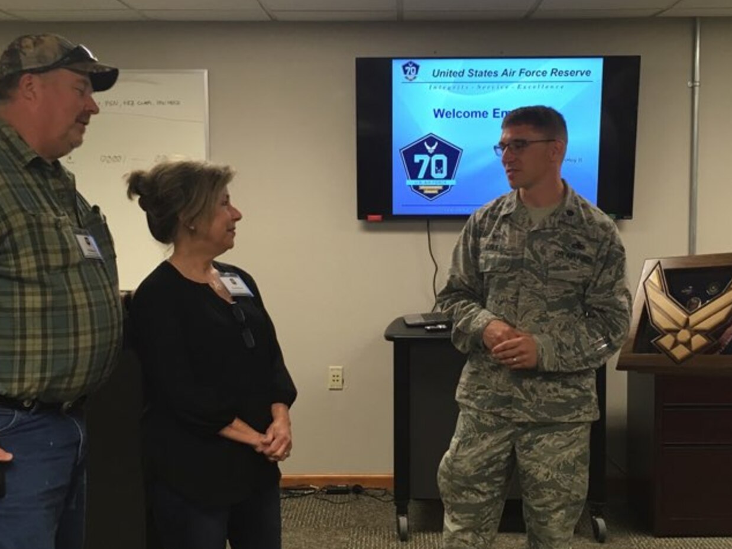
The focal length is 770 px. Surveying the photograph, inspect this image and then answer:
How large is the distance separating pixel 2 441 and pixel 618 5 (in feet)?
9.86

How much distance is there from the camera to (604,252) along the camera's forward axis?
1986 mm

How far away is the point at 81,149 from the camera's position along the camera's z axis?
3752 millimetres

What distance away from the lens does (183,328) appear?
1610mm

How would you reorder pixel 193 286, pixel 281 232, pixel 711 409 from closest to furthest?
1. pixel 193 286
2. pixel 711 409
3. pixel 281 232

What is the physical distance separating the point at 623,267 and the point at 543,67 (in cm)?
182

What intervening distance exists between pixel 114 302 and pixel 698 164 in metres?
3.04

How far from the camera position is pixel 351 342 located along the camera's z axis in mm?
3821

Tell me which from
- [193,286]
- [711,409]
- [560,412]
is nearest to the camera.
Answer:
[193,286]

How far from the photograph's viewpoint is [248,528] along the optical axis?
1.74 m

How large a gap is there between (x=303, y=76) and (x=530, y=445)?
7.69ft

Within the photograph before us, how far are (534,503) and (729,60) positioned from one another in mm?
2622

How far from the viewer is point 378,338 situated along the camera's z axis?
12.5 feet

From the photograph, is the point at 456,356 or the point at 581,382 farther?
the point at 456,356

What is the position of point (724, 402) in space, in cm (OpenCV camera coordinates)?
(147, 53, 311)

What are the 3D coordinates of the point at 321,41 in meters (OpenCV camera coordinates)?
(-0.21, -1.12, 3.69)

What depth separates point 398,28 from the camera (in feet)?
12.0

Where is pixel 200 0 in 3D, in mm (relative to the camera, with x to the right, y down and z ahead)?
(-694, -1151, 3238)

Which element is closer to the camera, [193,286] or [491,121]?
[193,286]

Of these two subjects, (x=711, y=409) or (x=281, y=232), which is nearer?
(x=711, y=409)

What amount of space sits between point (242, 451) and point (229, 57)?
8.31ft

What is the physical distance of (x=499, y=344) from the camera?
1.92 meters

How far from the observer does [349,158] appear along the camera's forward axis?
3.75 meters
